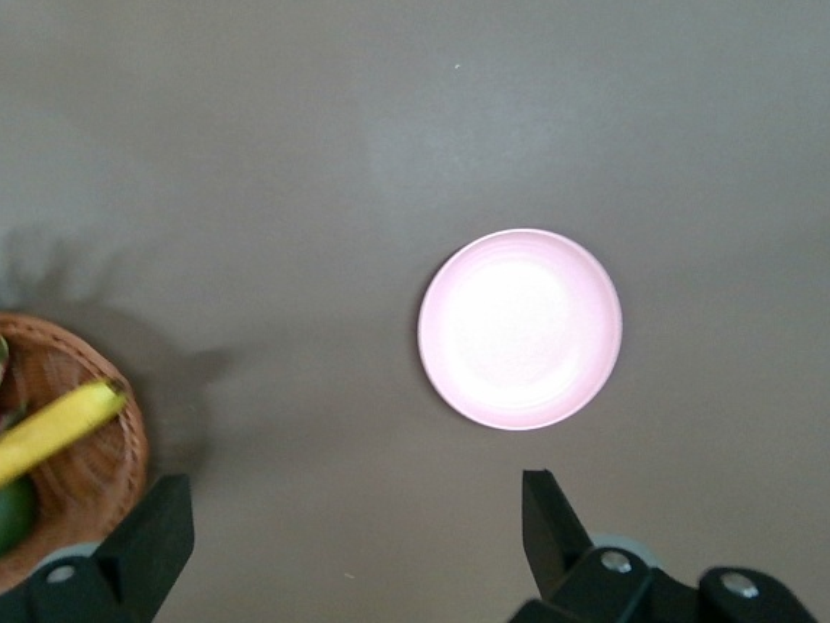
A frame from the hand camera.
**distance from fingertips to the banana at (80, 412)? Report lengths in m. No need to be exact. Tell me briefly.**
Straight-line range from the fingertips to the banana: 0.37 metres.

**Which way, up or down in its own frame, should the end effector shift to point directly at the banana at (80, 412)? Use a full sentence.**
To aim directly at the banana at (80, 412), the end effector must shift, in its own frame, down.

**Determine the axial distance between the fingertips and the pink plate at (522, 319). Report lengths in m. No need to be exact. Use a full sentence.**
Counting only the direction the gripper points, the pink plate is ahead of the jaw tips by 0.39 metres.

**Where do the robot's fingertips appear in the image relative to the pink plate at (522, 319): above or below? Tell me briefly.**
In the image, the robot's fingertips are below the pink plate at (522, 319).

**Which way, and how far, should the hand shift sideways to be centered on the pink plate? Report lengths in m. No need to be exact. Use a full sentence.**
Taken left-right from the claw, the pink plate is located 0.14 metres to the right.

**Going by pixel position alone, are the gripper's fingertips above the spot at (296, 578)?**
Yes.

